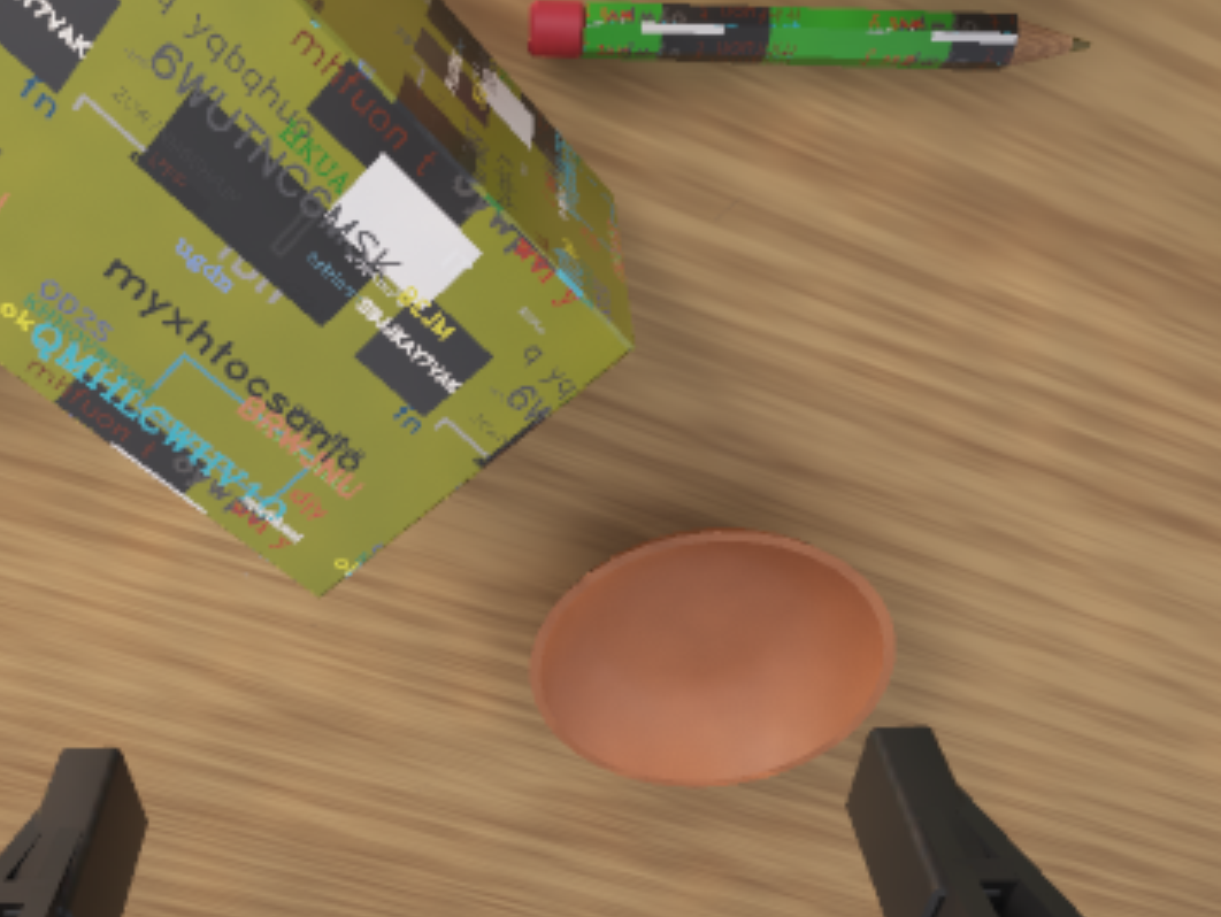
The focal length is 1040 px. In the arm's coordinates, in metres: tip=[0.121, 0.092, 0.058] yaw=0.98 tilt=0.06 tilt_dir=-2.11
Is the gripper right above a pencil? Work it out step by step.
Pencil: at (791, 36)
Going straight down, the gripper lands at: (510, 371)
Error right in the picture ≈ 0.053 m
Error up in the picture ≈ 0.036 m
Picture right, in the arm's axes = (cos(yaw), sin(yaw)) = (cos(0.98), sin(0.98)) = (0.557, 0.830)
Picture up, in the arm's axes = (-sin(yaw), cos(yaw)) = (-0.830, 0.557)
Move = error right × picture right + error up × picture up = 0.053 × (0.557, 0.830) + 0.036 × (-0.830, 0.557) = (0.000, 0.064) m
Goal = tip + move = (0.121, 0.092) + (0.000, 0.064) = (0.121, 0.156) m
Distance to move = √(0.000² + 0.064²) = 0.064 m
Lined up (within 0.02 m)? 0.064 ≥ 0.02, so no
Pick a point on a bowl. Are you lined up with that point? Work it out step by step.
Bowl: at (712, 656)
Going straight down, the gripper lands at: (510, 371)
Error right in the picture ≈ 0.058 m
Error up in the picture ≈ -0.133 m
Picture right, in the arm's axes = (cos(yaw), sin(yaw)) = (cos(0.98), sin(0.98)) = (0.557, 0.830)
Picture up, in the arm's axes = (-sin(yaw), cos(yaw)) = (-0.830, 0.557)
Move = error right × picture right + error up × picture up = 0.058 × (0.557, 0.830) + (-0.133) × (-0.830, 0.557) = (0.143, -0.026) m
Goal = tip + move = (0.121, 0.092) + (0.143, -0.026) = (0.264, 0.066) m
Distance to move = √(0.143² + (-0.026)²) = 0.145 m
Lined up (within 0.02 m)? 0.145 ≥ 0.02, so no
